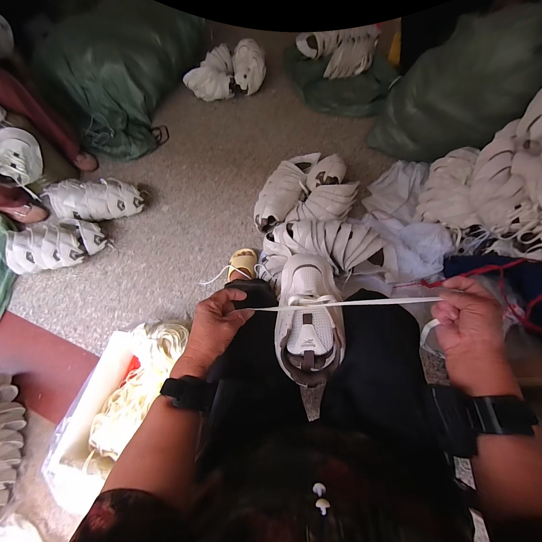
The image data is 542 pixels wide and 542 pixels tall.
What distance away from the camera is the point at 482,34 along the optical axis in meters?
0.637

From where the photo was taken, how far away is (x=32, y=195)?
1040mm

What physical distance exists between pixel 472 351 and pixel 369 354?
13.0 centimetres

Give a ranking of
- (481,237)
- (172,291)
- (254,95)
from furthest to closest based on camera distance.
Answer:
(254,95)
(172,291)
(481,237)

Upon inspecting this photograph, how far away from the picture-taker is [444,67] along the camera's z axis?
2.425 feet

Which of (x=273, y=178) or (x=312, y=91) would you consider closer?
(x=273, y=178)

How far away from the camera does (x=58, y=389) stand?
2.775 ft

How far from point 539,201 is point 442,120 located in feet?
1.309

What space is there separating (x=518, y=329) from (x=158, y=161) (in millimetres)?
1470

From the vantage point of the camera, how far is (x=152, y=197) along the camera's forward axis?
1.139 m

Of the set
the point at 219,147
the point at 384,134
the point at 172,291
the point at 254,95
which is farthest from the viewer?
the point at 254,95

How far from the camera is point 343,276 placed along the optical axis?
89.6 centimetres

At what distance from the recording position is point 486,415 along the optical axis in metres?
0.274

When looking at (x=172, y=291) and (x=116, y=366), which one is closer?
(x=116, y=366)

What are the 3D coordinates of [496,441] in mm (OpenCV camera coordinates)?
(235, 178, 263)

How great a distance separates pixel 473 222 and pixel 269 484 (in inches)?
34.38

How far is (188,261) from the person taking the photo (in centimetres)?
99.6

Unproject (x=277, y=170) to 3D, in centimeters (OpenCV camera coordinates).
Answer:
(2.9, -41.7, 104.4)

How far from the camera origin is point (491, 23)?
0.620m

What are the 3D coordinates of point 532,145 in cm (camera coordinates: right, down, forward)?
(66.0, -31.7, 63.6)

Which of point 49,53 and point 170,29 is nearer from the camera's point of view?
point 49,53

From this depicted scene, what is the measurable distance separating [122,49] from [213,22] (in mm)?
591

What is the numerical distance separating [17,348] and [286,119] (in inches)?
59.72
